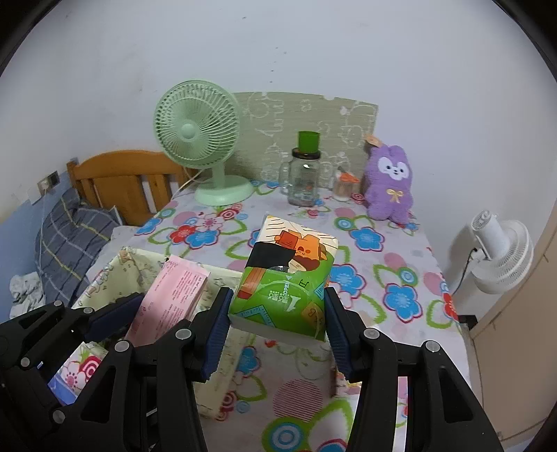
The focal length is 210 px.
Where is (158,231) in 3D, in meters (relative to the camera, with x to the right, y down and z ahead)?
(-0.284, -0.017, 0.458)

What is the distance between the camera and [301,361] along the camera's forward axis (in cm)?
24.4

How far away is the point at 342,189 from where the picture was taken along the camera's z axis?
562 millimetres

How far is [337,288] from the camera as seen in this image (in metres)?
0.342

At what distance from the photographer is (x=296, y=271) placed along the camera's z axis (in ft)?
0.377

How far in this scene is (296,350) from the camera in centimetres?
25.7

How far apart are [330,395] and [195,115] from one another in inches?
20.72

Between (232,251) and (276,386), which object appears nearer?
(276,386)

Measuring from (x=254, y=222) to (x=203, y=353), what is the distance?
0.429 metres

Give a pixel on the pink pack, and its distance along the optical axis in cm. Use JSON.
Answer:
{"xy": [171, 299], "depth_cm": 13.5}

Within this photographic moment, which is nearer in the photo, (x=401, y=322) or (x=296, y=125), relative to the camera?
(x=401, y=322)

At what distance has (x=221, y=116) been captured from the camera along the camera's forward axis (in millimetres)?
377

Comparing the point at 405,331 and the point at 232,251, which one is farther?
the point at 232,251

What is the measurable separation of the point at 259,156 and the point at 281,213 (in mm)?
239

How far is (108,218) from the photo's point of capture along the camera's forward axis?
2.553 feet

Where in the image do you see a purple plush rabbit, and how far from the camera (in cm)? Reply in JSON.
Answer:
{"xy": [390, 188], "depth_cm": 47.7}

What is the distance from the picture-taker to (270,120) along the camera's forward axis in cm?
56.2

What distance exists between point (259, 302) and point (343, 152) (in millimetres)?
588

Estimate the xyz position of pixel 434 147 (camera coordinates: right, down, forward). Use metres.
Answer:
(0.485, -0.278, 0.481)
